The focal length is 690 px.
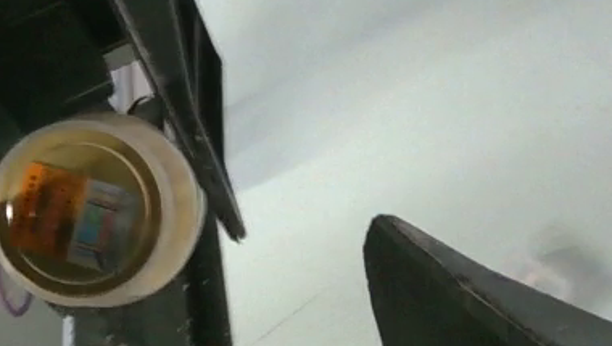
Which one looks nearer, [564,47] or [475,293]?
[475,293]

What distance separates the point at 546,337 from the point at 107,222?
8.8cm

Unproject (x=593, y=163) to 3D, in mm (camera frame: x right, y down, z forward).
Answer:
(176, -7, 472)

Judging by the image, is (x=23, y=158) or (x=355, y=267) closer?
(x=23, y=158)

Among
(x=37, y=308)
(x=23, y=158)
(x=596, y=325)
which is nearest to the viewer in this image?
(x=596, y=325)

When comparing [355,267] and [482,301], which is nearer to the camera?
[482,301]

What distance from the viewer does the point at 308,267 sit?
522mm

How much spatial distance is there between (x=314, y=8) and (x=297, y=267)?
0.251m

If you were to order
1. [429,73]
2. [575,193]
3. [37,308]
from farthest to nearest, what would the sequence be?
1. [37,308]
2. [429,73]
3. [575,193]

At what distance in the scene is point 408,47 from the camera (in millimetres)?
575

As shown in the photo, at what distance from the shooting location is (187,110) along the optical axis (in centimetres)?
19.9

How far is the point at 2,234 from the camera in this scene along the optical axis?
0.137 metres

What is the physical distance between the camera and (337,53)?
607mm

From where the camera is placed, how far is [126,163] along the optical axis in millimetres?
142

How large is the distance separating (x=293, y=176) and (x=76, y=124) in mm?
427

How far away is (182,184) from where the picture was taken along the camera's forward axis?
0.151 metres

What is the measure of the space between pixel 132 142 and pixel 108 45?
0.113m

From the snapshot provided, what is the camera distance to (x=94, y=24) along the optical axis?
232 mm

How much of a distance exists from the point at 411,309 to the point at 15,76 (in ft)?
0.527

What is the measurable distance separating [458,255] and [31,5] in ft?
0.513

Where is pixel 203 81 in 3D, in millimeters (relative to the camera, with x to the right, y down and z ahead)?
(-36, -32, 236)

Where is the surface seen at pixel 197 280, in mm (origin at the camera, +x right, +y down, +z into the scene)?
(-90, 87, 559)

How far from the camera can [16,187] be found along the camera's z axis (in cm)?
13.8
